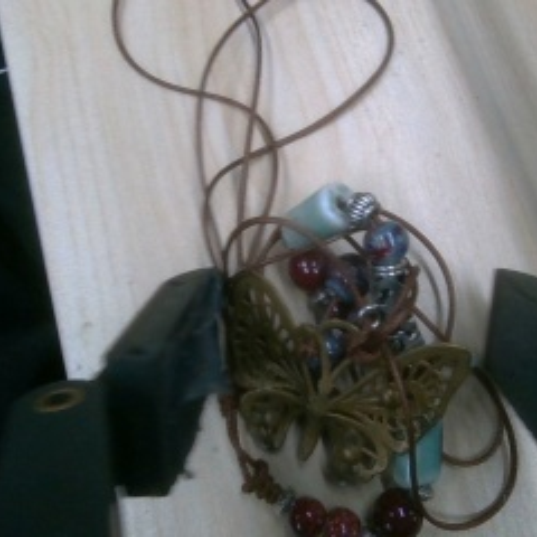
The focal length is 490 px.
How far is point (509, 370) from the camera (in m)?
0.084
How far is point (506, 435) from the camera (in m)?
0.103
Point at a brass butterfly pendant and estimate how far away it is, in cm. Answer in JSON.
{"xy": [336, 397], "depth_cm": 9.5}
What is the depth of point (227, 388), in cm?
10.2
